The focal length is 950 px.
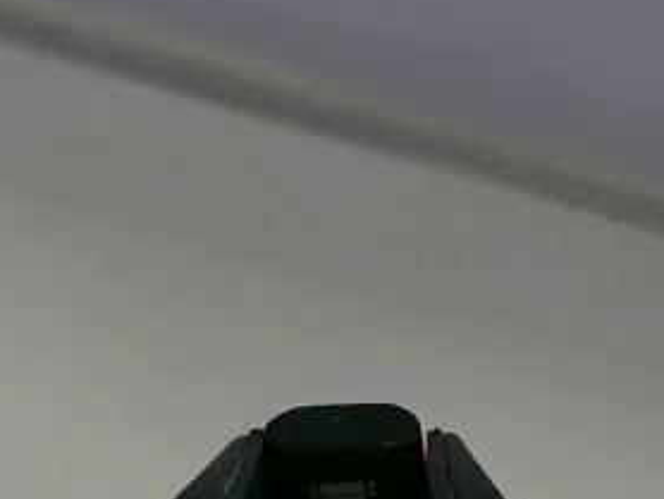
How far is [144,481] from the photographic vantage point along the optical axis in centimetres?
42.0

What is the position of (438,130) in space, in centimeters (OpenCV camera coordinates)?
(6.3, -6.9, 56.0)

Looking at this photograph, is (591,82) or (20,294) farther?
(591,82)

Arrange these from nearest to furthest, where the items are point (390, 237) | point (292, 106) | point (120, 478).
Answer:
1. point (120, 478)
2. point (390, 237)
3. point (292, 106)

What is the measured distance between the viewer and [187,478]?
0.422 meters

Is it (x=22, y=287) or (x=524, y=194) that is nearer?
(x=22, y=287)

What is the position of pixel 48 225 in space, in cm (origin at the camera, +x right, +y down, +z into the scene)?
(-14.4, -1.1, 49.2)

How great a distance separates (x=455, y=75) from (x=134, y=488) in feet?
0.927

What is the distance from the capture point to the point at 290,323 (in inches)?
18.54

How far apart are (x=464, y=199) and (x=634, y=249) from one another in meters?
0.097

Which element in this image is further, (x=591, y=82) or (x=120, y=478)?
(x=591, y=82)

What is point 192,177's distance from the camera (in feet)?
1.694

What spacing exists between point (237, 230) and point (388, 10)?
142 millimetres

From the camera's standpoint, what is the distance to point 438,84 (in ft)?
1.792

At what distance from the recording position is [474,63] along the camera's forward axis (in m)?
0.525

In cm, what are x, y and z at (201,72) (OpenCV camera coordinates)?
(-7.5, -10.2, 56.8)

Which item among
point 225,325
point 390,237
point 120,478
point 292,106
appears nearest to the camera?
point 120,478

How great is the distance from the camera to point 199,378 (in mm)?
451

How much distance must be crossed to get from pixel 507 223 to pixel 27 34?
0.979ft

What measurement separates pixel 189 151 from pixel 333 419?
0.397 meters

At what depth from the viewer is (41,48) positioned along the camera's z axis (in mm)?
563

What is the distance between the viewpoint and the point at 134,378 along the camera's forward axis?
0.448 m

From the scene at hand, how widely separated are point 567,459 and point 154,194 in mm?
252
